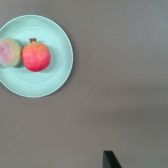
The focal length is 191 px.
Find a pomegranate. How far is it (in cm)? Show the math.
Position in the image: (36, 57)
Endpoints: (24, 46), (47, 67)
Apparent span = √((47 − 24)² + (67 − 46)²) = 31 px
Real span ≈ 7.9 cm
Depth = focal length × real span / apparent span = 191 × 7.9 / 31 = 48.7 cm
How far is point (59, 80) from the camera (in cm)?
54.5
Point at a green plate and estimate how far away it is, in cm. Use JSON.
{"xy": [50, 77], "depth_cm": 55.2}
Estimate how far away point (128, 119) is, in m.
0.581
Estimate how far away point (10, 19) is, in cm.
53.0
